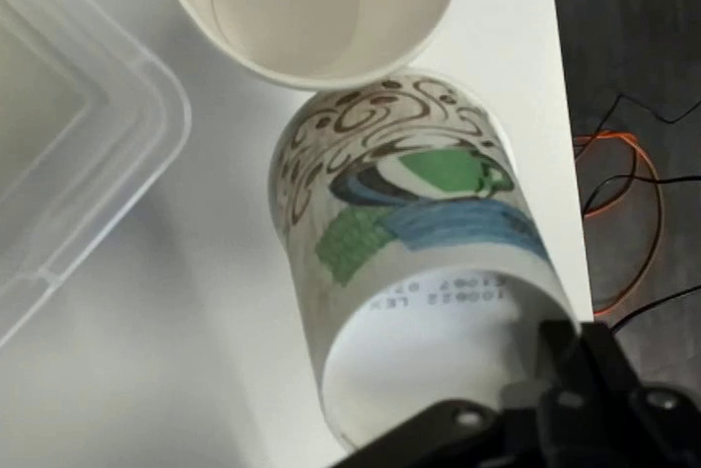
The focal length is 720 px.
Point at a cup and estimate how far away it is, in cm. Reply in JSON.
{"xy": [428, 289], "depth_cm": 16.3}
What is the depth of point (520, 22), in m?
0.34
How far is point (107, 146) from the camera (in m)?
0.30
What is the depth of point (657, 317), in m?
1.37
